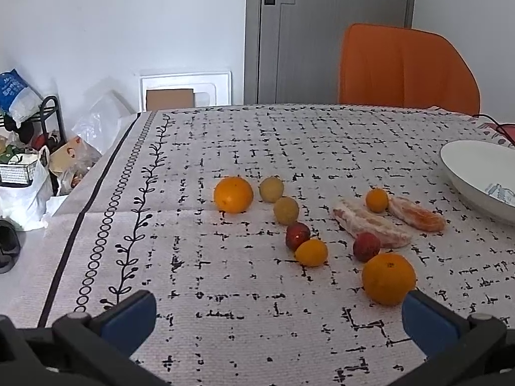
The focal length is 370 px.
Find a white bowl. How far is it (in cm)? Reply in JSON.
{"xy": [503, 181], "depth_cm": 46.4}
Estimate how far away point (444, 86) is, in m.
0.984
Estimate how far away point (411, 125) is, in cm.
62.9
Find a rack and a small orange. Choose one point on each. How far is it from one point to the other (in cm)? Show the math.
Rack: pixel (49, 106), depth ~ 161.0 cm
Small orange: pixel (389, 276), depth ~ 26.6 cm
Difference across the image ~ 140.0 cm
Depth difference = 161.0 - 26.6 = 134.4 cm
Straight-line distance = sqrt(difference across the image**2 + depth difference**2) = sqrt(140.0**2 + 134.4**2) = 194.1 cm
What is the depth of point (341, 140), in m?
0.545
